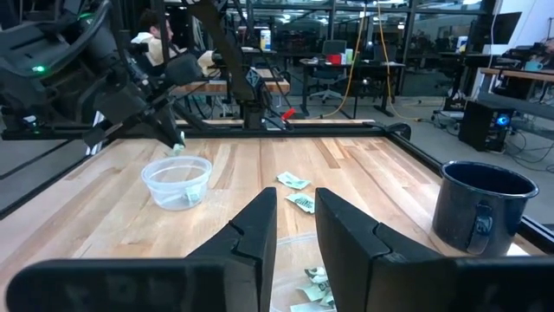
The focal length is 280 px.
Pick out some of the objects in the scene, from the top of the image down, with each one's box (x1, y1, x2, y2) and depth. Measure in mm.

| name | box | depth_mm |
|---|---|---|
| black monitor | [470, 12, 521, 45] | 3346 |
| black office chair | [309, 40, 346, 103] | 3586 |
| black office chair | [363, 43, 397, 103] | 3619 |
| black office chair | [435, 57, 458, 88] | 4151 |
| black computer tower | [458, 101, 514, 152] | 2942 |
| clear plastic container | [141, 156, 212, 211] | 403 |
| dark blue enamel mug | [433, 161, 538, 257] | 323 |
| clear plastic container | [270, 233, 336, 312] | 342 |

